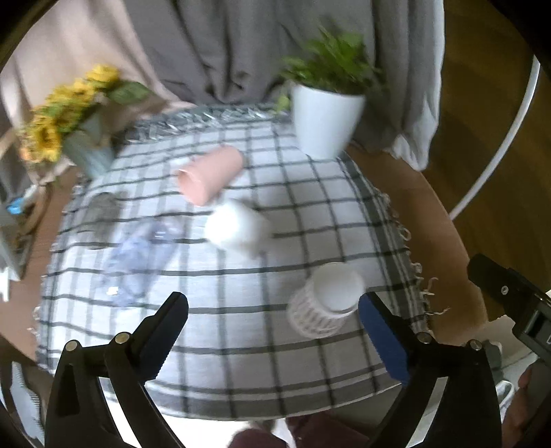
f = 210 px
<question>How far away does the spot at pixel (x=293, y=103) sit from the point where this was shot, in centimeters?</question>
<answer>Its depth is about 33.6 cm.</answer>
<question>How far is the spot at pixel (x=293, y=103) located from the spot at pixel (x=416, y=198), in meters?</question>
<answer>0.316 m or so.</answer>
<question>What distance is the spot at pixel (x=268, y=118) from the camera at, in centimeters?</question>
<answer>Looks like 48.1 cm.</answer>
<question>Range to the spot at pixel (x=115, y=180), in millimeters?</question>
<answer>Approximately 380 mm.</answer>
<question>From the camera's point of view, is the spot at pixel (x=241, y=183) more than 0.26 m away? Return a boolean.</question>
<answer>true</answer>
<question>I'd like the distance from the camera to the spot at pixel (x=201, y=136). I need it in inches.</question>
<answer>The spot at pixel (x=201, y=136) sits about 17.8 in away.</answer>
